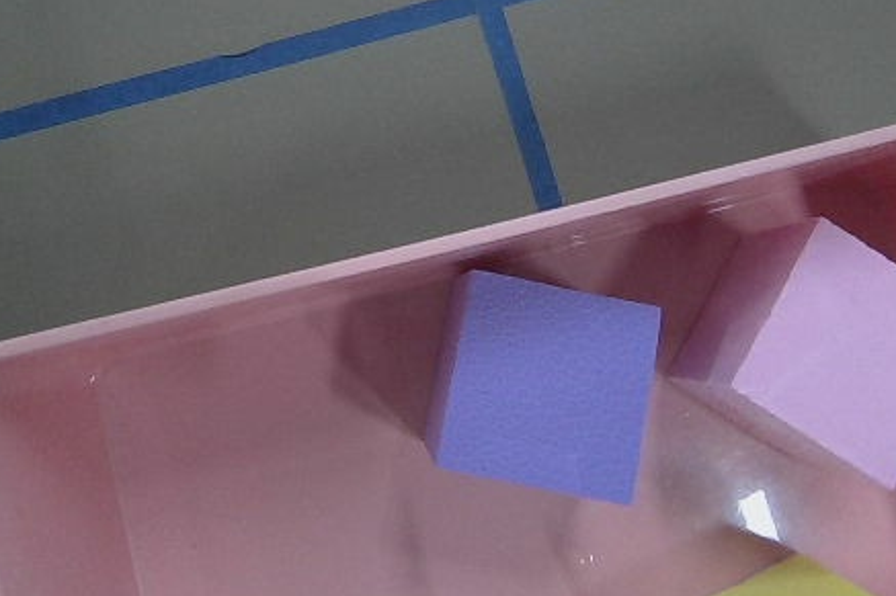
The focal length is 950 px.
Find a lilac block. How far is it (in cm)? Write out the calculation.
Pixel: (546, 365)
Edge pixels: (525, 485), (565, 290)
Size in the image = sqrt((565 - 525)^2 + (485 - 290)^2) = 199 px
Actual size: about 6.1 cm
Distance = focal length * actual size / size in the image = 950 * 6.1 / 199 = 29.1 cm
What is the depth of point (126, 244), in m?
0.35
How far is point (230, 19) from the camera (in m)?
0.36
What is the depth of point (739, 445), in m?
0.35
